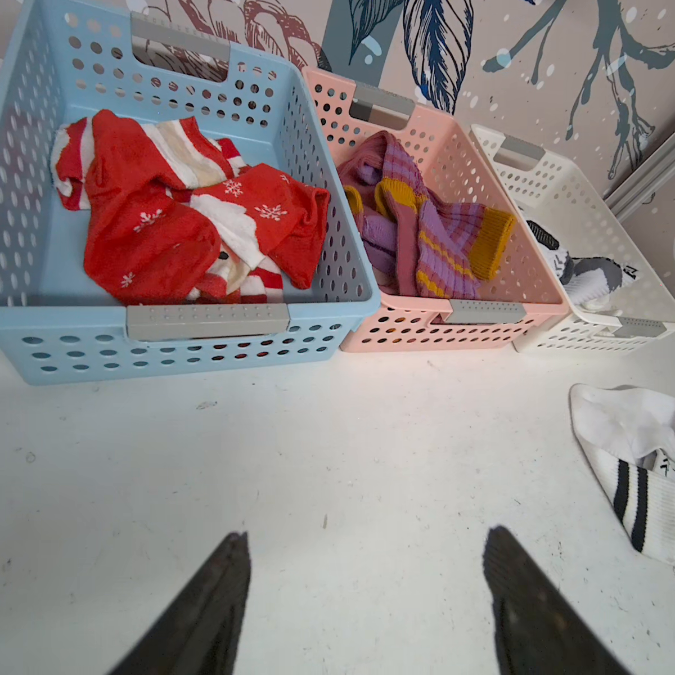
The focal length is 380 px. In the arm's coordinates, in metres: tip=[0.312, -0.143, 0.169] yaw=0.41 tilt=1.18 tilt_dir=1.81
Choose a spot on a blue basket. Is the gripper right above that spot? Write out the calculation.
Blue basket: pixel (22, 291)
Spot straight below the gripper: (250, 603)
Gap right in the image ≈ -0.161 m
Gap up in the image ≈ 0.133 m
Image right, in the arm's axes = (cos(yaw), sin(yaw)) = (cos(0.41), sin(0.41)) = (0.917, 0.399)
Image up, in the arm's axes = (-sin(yaw), cos(yaw)) = (-0.399, 0.917)
Move = gap right × image right + gap up × image up = -0.161 × (0.917, 0.399) + 0.133 × (-0.399, 0.917) = (-0.201, 0.058) m
Target = tip + move = (0.312, -0.143) + (-0.201, 0.058) = (0.111, -0.085) m
Distance to move = √((-0.201)² + 0.058²) = 0.209 m
Lined up (within 0.02 m)? 0.209 ≥ 0.02, so no
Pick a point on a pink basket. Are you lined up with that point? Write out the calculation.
Pink basket: pixel (412, 324)
Spot straight below the gripper: (250, 603)
Gap right in the image ≈ 0.087 m
Gap up in the image ≈ 0.173 m
Image right, in the arm's axes = (cos(yaw), sin(yaw)) = (cos(0.41), sin(0.41)) = (0.917, 0.399)
Image up, in the arm's axes = (-sin(yaw), cos(yaw)) = (-0.399, 0.917)
Move = gap right × image right + gap up × image up = 0.087 × (0.917, 0.399) + 0.173 × (-0.399, 0.917) = (0.011, 0.193) m
Target = tip + move = (0.312, -0.143) + (0.011, 0.193) = (0.323, 0.050) m
Distance to move = √(0.011² + 0.193²) = 0.193 m
Lined up (within 0.02 m)? 0.193 ≥ 0.02, so no
